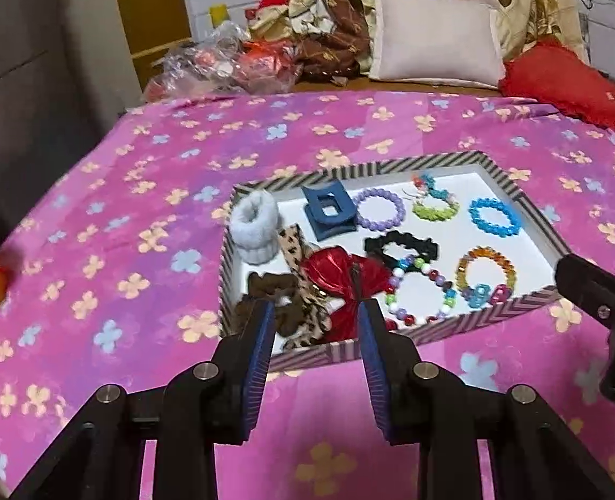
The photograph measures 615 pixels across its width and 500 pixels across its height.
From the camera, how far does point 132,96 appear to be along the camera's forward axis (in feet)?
4.31

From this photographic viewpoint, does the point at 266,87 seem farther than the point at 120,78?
No

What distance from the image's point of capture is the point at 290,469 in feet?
0.65

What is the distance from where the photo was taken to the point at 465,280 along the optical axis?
290mm

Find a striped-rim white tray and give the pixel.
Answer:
(464, 159)

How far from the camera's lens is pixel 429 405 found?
70 millimetres

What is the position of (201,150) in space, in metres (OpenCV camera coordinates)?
(-0.195, -0.179, 0.561)

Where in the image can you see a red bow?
(344, 284)

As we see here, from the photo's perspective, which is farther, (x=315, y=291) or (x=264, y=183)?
(x=264, y=183)

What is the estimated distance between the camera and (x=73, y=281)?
0.36m

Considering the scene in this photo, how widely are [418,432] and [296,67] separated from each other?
96.8 cm

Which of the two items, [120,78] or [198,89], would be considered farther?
[120,78]

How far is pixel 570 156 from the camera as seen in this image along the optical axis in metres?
0.41

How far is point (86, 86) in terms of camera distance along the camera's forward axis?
126.2 cm

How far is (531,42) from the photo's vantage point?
0.71 meters

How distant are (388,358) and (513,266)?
0.28 metres

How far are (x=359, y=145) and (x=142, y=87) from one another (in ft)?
4.04

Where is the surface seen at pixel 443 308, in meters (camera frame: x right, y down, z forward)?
(0.119, 0.053, 0.270)

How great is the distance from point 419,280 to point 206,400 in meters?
0.26
